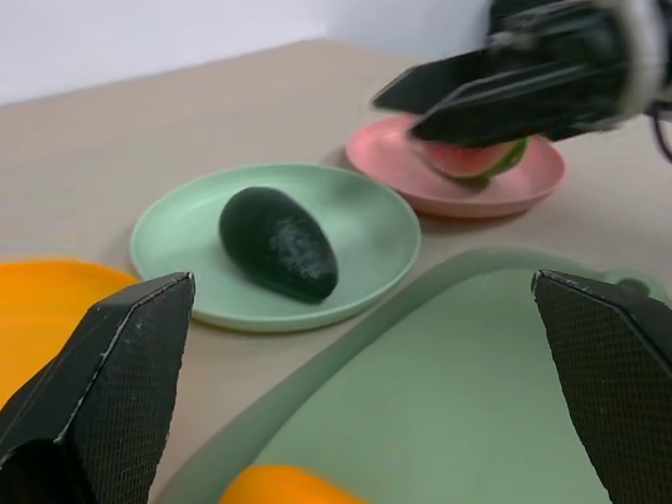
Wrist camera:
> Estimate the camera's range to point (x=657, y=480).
6.6 cm from the camera.
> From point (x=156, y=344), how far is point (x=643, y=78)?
roughly 21.8 cm
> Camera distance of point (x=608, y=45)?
Somewhere near 20.4 cm.
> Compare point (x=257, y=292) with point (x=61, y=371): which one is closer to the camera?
The nearer one is point (x=61, y=371).
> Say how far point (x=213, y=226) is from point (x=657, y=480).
My estimate is 32.5 cm.
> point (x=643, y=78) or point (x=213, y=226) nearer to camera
Point (x=643, y=78), I think.
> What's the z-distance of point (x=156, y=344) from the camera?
About 8.0 cm from the camera.
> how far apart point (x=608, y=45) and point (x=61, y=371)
The distance is about 22.7 cm.
